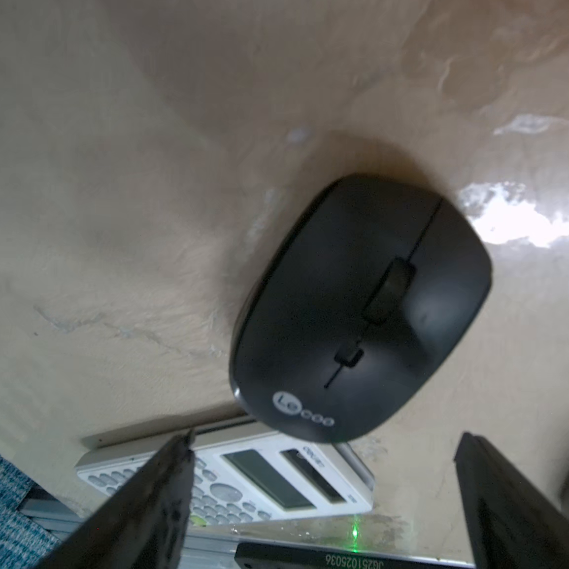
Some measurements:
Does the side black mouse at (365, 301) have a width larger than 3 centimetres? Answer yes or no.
yes
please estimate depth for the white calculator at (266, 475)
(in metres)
Somewhere near 0.17 metres.
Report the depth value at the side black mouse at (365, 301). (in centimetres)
Looks like 9 centimetres.
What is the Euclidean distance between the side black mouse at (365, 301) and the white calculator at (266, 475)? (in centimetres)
That's roughly 13 centimetres.
